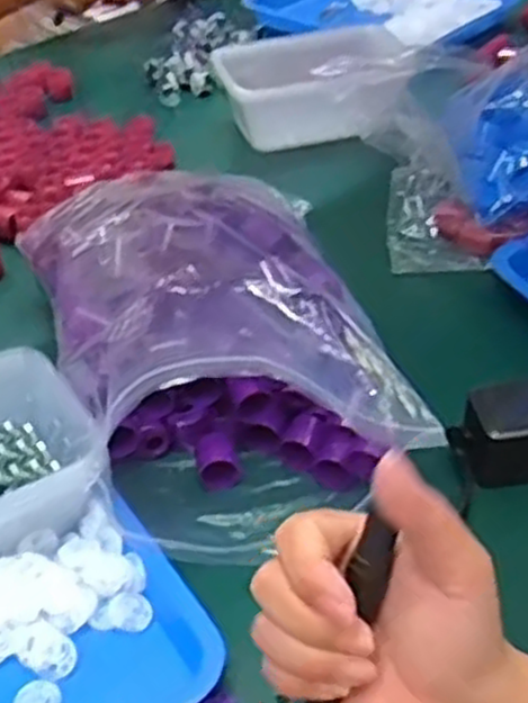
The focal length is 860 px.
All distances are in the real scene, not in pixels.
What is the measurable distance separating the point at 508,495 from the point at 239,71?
2.249 ft

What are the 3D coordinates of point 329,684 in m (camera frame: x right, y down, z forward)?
(0.025, 0.128, 0.316)

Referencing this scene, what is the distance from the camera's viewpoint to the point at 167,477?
61.8 centimetres

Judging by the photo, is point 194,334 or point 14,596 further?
point 194,334

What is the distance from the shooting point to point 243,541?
567 millimetres

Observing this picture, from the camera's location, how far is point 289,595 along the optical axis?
315mm

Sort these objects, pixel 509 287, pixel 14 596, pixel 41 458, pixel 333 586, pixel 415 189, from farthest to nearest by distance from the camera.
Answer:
pixel 415 189
pixel 509 287
pixel 41 458
pixel 14 596
pixel 333 586

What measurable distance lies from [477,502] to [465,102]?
472mm

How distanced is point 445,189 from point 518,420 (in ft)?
1.199

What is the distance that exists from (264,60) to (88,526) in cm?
70.0

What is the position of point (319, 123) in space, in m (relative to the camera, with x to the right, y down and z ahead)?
(0.061, -0.249, 0.995)

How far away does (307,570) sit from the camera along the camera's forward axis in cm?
30.8

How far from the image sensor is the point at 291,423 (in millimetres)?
617

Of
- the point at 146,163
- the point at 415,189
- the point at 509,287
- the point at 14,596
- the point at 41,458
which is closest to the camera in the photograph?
the point at 14,596

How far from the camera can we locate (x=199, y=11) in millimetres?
1308

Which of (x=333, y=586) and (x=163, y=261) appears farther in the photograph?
(x=163, y=261)

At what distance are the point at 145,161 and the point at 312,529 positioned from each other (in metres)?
0.732

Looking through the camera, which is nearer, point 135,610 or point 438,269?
point 135,610

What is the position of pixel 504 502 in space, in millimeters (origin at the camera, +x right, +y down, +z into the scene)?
(171, 107, 600)

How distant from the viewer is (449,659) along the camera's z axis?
0.996 ft

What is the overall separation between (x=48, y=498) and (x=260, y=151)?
61.0 cm

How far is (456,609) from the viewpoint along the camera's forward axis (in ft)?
0.982

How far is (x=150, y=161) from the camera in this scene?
3.226ft
